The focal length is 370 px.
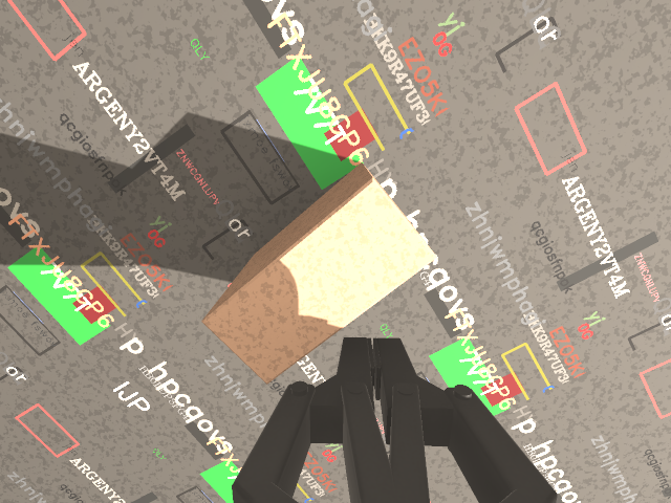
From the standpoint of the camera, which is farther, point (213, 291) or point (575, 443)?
point (575, 443)

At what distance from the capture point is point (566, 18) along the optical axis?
15.0 centimetres

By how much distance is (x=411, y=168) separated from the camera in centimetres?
16.9

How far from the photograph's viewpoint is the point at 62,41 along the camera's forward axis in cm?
15.7

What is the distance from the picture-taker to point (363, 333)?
195 mm

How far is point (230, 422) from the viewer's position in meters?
0.214

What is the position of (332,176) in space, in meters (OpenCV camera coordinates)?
(-0.001, -0.035, 0.171)

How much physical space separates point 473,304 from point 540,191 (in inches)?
2.47

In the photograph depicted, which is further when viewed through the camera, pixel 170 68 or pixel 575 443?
pixel 575 443

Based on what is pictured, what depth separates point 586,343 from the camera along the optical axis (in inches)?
7.60

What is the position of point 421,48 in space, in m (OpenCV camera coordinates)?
(0.036, -0.085, 0.155)

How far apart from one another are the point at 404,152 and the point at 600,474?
0.223m

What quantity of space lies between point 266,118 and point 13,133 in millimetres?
118

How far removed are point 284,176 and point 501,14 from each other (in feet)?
0.370

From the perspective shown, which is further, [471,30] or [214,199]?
[214,199]

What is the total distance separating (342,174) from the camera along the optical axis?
0.171 metres

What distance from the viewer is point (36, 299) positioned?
19.4cm

